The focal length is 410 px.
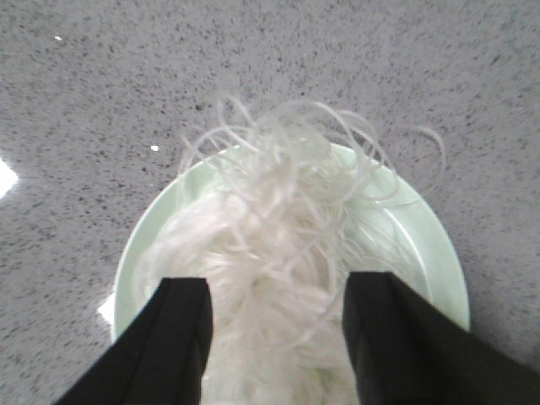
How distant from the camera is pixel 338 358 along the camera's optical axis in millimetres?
191

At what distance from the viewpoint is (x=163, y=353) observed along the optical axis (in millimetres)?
79

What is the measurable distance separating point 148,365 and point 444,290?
6.96 inches

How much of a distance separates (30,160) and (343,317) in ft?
0.806

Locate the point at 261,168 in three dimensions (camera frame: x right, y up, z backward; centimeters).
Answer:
(-0.3, 1.3, -22.2)

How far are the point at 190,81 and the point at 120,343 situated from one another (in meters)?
0.232

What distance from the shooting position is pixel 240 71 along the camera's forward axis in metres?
0.285

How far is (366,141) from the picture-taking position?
25.8 centimetres

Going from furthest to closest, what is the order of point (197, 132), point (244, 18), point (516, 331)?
1. point (244, 18)
2. point (197, 132)
3. point (516, 331)

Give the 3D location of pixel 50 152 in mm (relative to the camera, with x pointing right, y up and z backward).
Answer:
(-142, 27, -275)

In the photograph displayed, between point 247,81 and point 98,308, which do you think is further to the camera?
point 247,81

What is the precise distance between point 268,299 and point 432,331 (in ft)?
0.394

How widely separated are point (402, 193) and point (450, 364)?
168mm

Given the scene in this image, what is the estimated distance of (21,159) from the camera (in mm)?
275

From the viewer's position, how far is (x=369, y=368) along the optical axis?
0.082m

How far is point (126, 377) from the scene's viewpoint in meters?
0.072

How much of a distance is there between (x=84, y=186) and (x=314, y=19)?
0.192 m

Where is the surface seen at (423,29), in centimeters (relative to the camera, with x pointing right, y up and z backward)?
(10.6, 11.2, -28.6)

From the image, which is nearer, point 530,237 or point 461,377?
point 461,377

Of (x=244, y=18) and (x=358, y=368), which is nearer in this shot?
(x=358, y=368)

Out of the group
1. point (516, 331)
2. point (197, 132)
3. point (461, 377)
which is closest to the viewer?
point (461, 377)

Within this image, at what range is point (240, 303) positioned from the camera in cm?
19.2

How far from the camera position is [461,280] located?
20.7 cm
